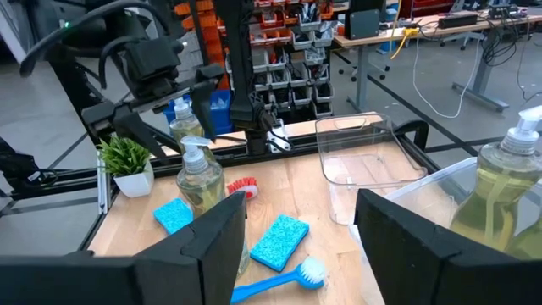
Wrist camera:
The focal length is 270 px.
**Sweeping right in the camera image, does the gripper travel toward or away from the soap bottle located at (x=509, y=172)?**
toward

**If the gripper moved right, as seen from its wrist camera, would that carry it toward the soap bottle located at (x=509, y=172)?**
yes

